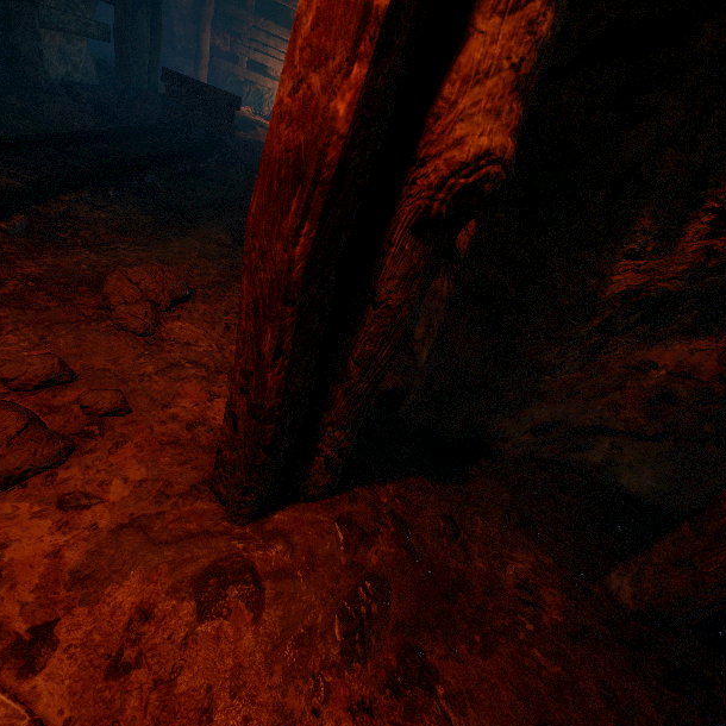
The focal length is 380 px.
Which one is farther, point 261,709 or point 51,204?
point 51,204

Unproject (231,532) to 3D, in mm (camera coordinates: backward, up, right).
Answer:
(-1398, -625, -485)

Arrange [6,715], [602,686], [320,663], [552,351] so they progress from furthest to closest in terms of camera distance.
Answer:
[552,351] → [602,686] → [320,663] → [6,715]

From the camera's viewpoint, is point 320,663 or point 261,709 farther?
point 320,663

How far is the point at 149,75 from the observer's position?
816 cm

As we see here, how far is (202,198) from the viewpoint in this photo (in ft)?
14.1

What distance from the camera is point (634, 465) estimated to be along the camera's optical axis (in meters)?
2.48

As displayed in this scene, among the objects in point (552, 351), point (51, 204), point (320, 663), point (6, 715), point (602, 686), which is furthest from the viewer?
point (51, 204)

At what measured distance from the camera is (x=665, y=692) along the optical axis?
4.86 feet

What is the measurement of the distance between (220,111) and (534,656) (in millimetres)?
7523

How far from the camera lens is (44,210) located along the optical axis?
2.74 meters

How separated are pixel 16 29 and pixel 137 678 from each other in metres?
6.94

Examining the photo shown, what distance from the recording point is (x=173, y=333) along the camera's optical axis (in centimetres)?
215

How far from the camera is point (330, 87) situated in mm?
694

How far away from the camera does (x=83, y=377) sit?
180cm

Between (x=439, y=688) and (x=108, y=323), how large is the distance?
225cm

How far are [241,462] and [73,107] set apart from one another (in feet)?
21.0

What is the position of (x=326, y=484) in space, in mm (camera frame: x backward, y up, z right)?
(-1549, -497, -149)

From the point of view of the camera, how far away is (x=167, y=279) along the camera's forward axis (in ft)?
7.30

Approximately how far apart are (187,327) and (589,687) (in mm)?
2480

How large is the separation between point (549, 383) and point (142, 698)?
218 centimetres

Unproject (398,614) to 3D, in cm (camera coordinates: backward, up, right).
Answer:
(-147, -97, 13)

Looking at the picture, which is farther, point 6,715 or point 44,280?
point 44,280
